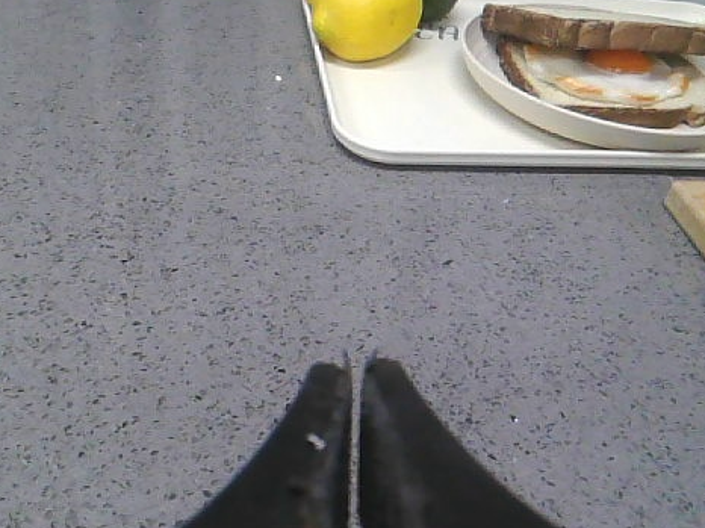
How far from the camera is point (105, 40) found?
49.4 cm

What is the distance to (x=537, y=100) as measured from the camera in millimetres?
434

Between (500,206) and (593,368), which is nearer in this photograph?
(593,368)

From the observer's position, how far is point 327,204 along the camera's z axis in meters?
0.376

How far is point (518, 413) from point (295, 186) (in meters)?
0.168

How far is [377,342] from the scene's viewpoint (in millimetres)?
305

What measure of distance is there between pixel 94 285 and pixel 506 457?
18.0 centimetres

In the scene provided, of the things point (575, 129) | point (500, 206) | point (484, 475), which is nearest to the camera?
point (484, 475)

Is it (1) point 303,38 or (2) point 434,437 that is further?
(1) point 303,38

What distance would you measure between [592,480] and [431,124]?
250 millimetres

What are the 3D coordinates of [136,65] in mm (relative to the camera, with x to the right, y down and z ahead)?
(-137, -126, 470)

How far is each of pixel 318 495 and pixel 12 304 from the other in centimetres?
25.5

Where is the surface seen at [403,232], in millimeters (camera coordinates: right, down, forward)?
(25, -16, 364)

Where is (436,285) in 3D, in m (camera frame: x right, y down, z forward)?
(0.038, 0.010, 0.336)

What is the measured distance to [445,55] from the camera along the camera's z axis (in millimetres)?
539

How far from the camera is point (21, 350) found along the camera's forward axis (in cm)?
28.3

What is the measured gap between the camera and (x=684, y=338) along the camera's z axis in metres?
0.329

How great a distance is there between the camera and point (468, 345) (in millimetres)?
309

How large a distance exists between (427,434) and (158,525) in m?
0.170

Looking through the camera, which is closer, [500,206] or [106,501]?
[106,501]

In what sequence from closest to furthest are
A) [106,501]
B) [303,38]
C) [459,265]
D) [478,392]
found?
1. [106,501]
2. [478,392]
3. [459,265]
4. [303,38]

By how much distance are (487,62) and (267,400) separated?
0.341 metres

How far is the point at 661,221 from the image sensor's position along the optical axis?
40.3 centimetres
